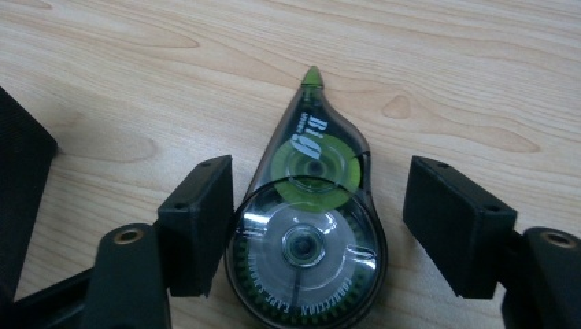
Query: Tell me the distance from the camera to pixel (270, 224). (Unit: mm)
Result: It's 93 mm away.
Query: depth from camera for pixel (389, 258)
(Unit: mm)
Result: I'd estimate 101 mm.
Query: distance from camera to the correction tape dispenser in mm? (Use skip if it's out of view.)
Result: Roughly 93 mm.
